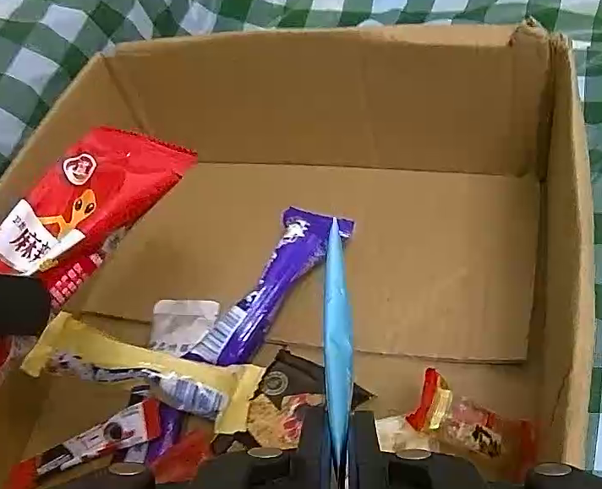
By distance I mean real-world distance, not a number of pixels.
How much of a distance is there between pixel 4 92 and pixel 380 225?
0.282 metres

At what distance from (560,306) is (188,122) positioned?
278 millimetres

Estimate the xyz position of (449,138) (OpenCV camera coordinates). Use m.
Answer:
(0.087, -0.064, 0.367)

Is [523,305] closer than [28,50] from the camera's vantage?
Yes

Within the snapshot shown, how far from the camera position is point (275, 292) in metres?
0.328

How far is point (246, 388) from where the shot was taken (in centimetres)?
30.3

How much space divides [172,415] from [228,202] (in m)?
0.159

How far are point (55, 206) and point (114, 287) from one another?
0.553 feet

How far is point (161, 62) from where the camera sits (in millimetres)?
386

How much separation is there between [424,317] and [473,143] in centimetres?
11.2

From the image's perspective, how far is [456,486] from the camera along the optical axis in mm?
86

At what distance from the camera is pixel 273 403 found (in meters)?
0.297

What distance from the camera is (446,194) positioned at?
37.7 cm

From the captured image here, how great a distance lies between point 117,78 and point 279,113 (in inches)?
4.41

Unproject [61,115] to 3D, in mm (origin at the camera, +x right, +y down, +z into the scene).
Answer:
(-144, -78, 357)

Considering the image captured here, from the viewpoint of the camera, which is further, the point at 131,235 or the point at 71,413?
the point at 131,235

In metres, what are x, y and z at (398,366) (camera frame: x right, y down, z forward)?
(0.049, 0.061, 0.312)

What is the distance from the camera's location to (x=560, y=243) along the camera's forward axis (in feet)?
0.850

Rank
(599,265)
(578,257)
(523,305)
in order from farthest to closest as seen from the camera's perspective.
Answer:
(599,265) > (523,305) > (578,257)

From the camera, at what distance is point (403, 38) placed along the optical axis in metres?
0.325

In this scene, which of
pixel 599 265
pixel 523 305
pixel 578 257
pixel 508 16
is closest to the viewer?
pixel 578 257

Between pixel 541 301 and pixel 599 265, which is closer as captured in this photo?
pixel 541 301

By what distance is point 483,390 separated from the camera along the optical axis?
0.291 m
